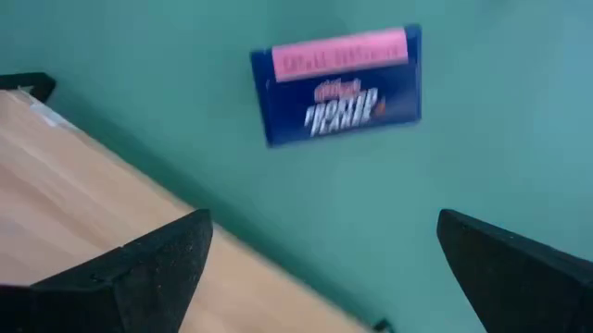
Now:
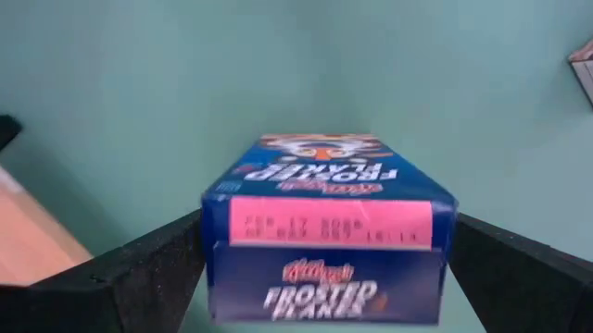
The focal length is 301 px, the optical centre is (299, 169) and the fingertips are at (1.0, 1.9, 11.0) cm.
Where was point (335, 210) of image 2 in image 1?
[342, 43]
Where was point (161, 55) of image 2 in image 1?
out of view
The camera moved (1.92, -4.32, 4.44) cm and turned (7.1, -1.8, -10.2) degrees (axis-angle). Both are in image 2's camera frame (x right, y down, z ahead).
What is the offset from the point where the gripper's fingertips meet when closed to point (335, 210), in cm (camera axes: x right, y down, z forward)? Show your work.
In image 1: (342, 43)
Lens distortion: small
Corrected for the turn = (342, 43) rotated by (-7.1, 1.8, 10.2) degrees = (367, 94)
Shift in y = 94 − 210 = -116 px
Pixels from centre = 94 − 169 = -75 px
Depth = (focal length × move down − pixels from centre × move ahead) / shift = (301 × (-4.32) − (-75) × 4.44) / (-116) = (-1300.32 − (-333)) / (-116) = -967.32 / (-116) = 8.3 cm
Right of the camera = (x − centre x) × depth / focal length = (335 − 299) × 8.3 / 301 = 1.0 cm
Down from the camera = (y − centre y) × depth / focal length = (210 − 169) × 8.3 / 301 = 1.1 cm
Offset = (right, down, depth) − fingertips = (1.0, 1.1, 8.3) − (1.0, 1.9, 11.0) = (0.0, -0.8, -2.7) cm
Between the fingers? maybe
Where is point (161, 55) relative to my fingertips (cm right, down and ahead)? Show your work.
In image 1: out of view, so can't triangulate
Depth by eye ≈ 19.6 cm
Right of the camera = (x − centre x) × depth / focal length = (161 − 299) × 19.6 / 301 = -9.0 cm
Down from the camera = (y − centre y) × depth / focal length = (55 − 169) × 19.6 / 301 = -7.4 cm
Offset = (right, down, depth) − fingertips = (-9.0, -7.4, 19.6) − (1.0, 1.9, 11.0) = (-10.0, -9.3, 8.6) cm
Between the fingers? no
